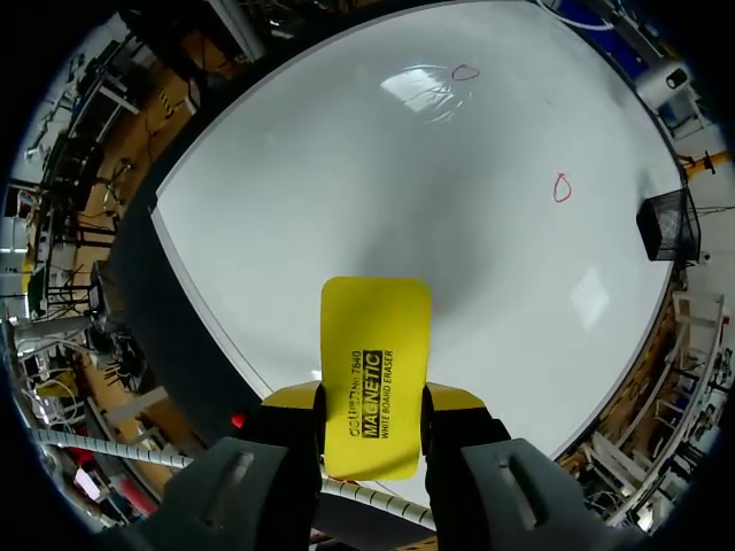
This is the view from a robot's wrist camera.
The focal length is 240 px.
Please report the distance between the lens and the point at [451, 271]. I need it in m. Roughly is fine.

Looks like 0.18m.

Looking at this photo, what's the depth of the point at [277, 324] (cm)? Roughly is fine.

The camera is 19cm from the point at [277, 324].

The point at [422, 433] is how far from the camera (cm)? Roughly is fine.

The point at [422, 433] sits about 9cm away.

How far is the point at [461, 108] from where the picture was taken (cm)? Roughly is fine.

Estimated at 18cm.

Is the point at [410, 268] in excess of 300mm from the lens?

no

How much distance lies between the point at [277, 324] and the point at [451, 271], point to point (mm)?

I'd say 149mm.

